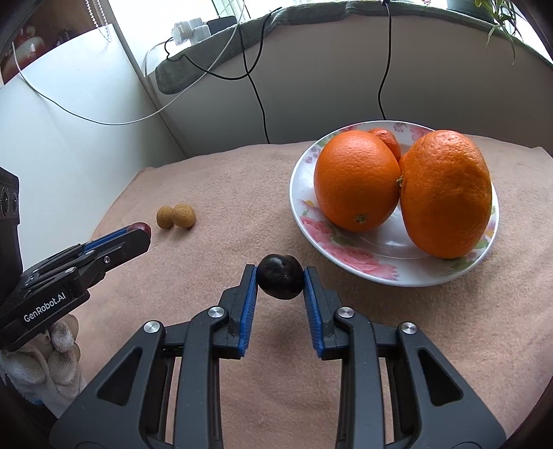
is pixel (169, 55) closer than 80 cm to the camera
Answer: Yes
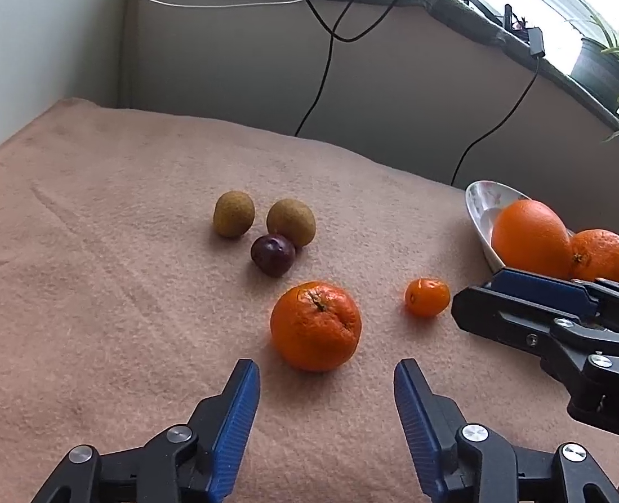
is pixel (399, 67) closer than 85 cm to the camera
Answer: Yes
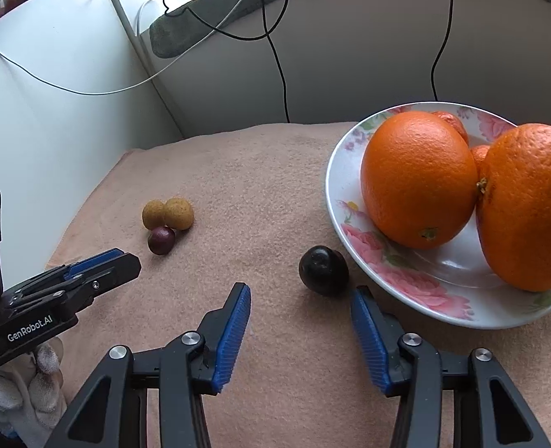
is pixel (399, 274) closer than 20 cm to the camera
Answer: Yes
